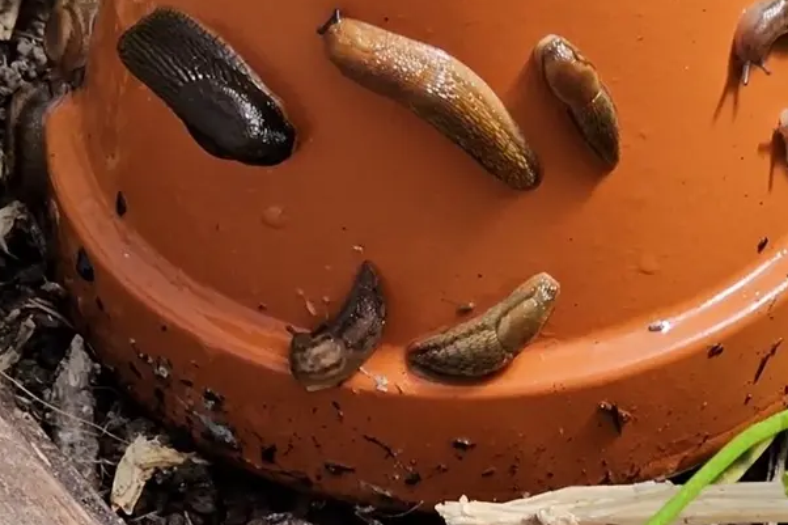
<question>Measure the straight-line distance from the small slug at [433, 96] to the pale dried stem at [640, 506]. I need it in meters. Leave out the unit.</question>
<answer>0.095</answer>
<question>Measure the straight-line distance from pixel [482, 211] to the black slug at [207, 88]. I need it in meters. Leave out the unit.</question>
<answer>0.059</answer>
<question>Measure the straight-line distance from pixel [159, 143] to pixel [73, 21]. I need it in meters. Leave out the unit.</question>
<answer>0.064</answer>
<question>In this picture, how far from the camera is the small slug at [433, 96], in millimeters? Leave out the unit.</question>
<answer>429</answer>
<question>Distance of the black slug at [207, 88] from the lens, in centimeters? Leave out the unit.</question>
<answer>44.5</answer>
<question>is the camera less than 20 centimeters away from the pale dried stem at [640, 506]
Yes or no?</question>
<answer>no</answer>
